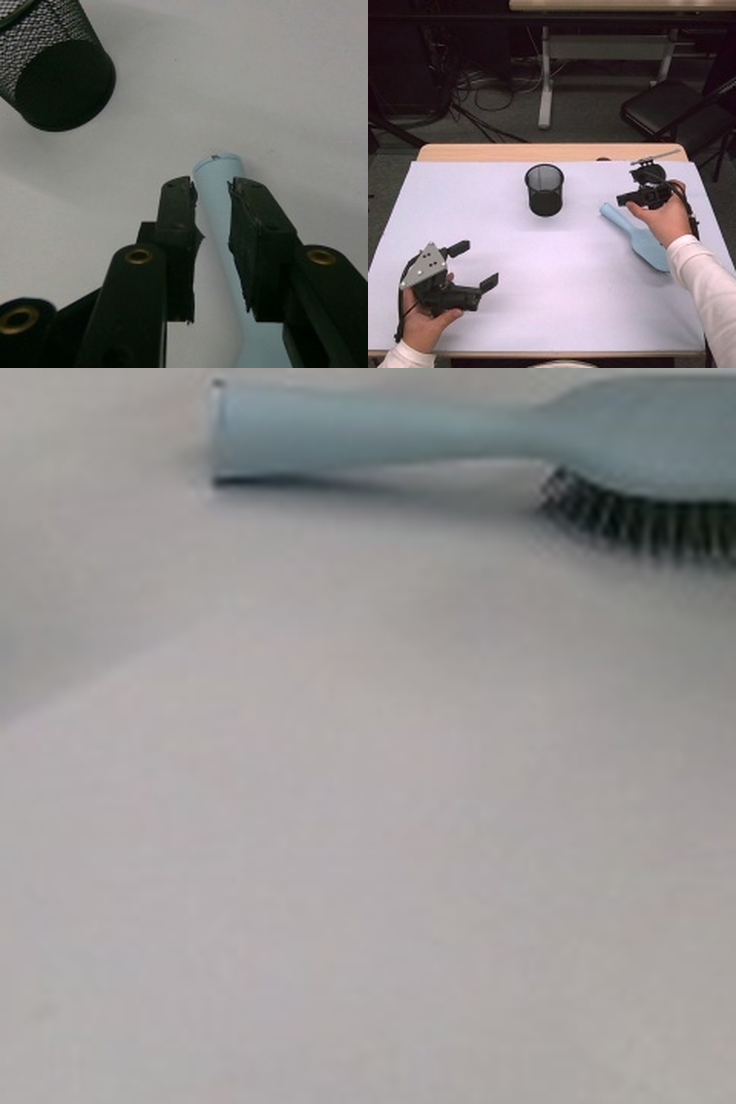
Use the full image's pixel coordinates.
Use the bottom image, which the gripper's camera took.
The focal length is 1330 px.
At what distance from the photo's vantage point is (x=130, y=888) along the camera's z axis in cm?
26.3

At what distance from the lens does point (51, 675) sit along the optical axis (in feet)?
1.039

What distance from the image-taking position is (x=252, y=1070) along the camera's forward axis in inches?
9.13

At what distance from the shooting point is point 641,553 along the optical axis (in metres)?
0.428

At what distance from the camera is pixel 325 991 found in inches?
9.86

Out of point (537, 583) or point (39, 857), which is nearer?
point (39, 857)

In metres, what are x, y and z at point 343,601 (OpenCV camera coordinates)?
(-0.008, -0.037, 0.370)

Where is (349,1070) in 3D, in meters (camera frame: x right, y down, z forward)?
(-0.004, 0.059, 0.236)

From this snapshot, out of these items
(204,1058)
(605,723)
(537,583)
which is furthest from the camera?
(537,583)

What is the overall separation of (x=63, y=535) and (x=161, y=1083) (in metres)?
0.198

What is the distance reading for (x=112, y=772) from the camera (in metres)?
0.291

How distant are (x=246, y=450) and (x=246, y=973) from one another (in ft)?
0.667

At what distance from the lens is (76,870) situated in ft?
0.867

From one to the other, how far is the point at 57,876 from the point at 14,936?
0.019 meters

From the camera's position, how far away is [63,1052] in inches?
8.91

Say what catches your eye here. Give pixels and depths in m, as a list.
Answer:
- hairbrush (641, 450): 0.401 m

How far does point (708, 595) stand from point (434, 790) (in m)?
0.144
